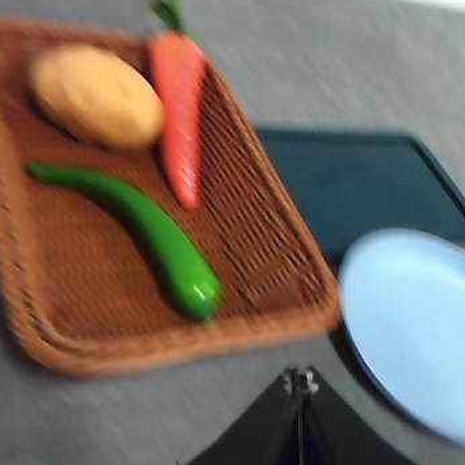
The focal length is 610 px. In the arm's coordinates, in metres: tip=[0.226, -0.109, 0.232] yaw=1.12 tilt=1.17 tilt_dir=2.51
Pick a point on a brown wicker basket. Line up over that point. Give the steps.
Brown wicker basket: pixel (8, 290)
Going straight down, the gripper lands: below the picture
Gap right in the picture ≈ -0.090 m
Gap up in the picture ≈ 0.130 m
Picture right, in the arm's axes = (cos(yaw), sin(yaw)) = (cos(1.12), sin(1.12)) = (0.436, 0.900)
Picture up, in the arm's axes = (-sin(yaw), cos(yaw)) = (-0.900, 0.436)
Move = gap right * picture right + gap up * picture up = -0.090 * (0.436, 0.900) + 0.130 * (-0.900, 0.436) = (-0.156, -0.024) m
Goal = tip + move = (0.226, -0.109) + (-0.156, -0.024) = (0.070, -0.133) m
Length of the move = sqrt((-0.156)^2 + (-0.024)^2) = 0.158 m
Lined up before moving (within 0.02 m)? 0.158 >= 0.02, so no
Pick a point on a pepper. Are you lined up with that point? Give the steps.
Pepper: pixel (136, 227)
Going straight down, the gripper lands: below the picture
Gap right in the picture ≈ -0.040 m
Gap up in the picture ≈ 0.226 m
Picture right, in the arm's axes = (cos(yaw), sin(yaw)) = (cos(1.12), sin(1.12)) = (0.436, 0.900)
Picture up, in the arm's axes = (-sin(yaw), cos(yaw)) = (-0.900, 0.436)
Move = gap right * picture right + gap up * picture up = -0.040 * (0.436, 0.900) + 0.226 * (-0.900, 0.436) = (-0.221, 0.063) m
Goal = tip + move = (0.226, -0.109) + (-0.221, 0.063) = (0.005, -0.046) m
Length of the move = sqrt((-0.221)^2 + 0.063^2) = 0.230 m
Lined up (within 0.02 m)? 0.230 >= 0.02, so no
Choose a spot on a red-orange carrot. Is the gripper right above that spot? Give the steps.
Red-orange carrot: pixel (179, 90)
Going straight down, the gripper lands: below the picture
Gap right in the picture ≈ -0.036 m
Gap up in the picture ≈ 0.344 m
Picture right, in the arm's axes = (cos(yaw), sin(yaw)) = (cos(1.12), sin(1.12)) = (0.436, 0.900)
Picture up, in the arm's axes = (-sin(yaw), cos(yaw)) = (-0.900, 0.436)
Move = gap right * picture right + gap up * picture up = -0.036 * (0.436, 0.900) + 0.344 * (-0.900, 0.436) = (-0.325, 0.118) m
Goal = tip + move = (0.226, -0.109) + (-0.325, 0.118) = (-0.099, 0.009) m
Length of the move = sqrt((-0.325)^2 + 0.118^2) = 0.346 m
Lined up (within 0.02 m)? 0.346 >= 0.02, so no
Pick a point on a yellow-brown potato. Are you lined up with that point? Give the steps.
Yellow-brown potato: pixel (96, 93)
Going straight down, the gripper lands: below the picture
Gap right in the picture ≈ -0.090 m
Gap up in the picture ≈ 0.308 m
Picture right, in the arm's axes = (cos(yaw), sin(yaw)) = (cos(1.12), sin(1.12)) = (0.436, 0.900)
Picture up, in the arm's axes = (-sin(yaw), cos(yaw)) = (-0.900, 0.436)
Move = gap right * picture right + gap up * picture up = -0.090 * (0.436, 0.900) + 0.308 * (-0.900, 0.436) = (-0.316, 0.053) m
Goal = tip + move = (0.226, -0.109) + (-0.316, 0.053) = (-0.090, -0.056) m
Length of the move = sqrt((-0.316)^2 + 0.053^2) = 0.320 m
Lined up (within 0.02 m)? 0.320 >= 0.02, so no
